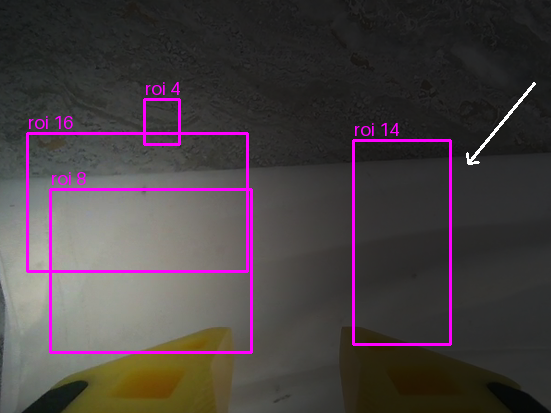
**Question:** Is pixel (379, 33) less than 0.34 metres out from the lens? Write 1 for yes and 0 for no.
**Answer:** 1

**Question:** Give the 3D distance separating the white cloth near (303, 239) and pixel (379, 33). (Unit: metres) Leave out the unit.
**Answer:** 0.104

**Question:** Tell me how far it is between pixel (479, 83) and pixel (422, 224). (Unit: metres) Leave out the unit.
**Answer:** 0.079

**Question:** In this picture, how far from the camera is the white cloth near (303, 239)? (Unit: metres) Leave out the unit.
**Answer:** 0.141

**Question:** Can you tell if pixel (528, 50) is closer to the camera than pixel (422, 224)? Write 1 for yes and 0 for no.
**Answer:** 0

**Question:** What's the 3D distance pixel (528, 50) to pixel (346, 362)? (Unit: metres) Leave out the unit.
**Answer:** 0.190

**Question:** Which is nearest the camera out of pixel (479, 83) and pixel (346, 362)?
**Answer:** pixel (346, 362)

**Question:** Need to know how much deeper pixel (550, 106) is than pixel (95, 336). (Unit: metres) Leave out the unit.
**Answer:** 0.059

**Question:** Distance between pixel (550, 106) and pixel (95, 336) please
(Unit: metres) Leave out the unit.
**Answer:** 0.229

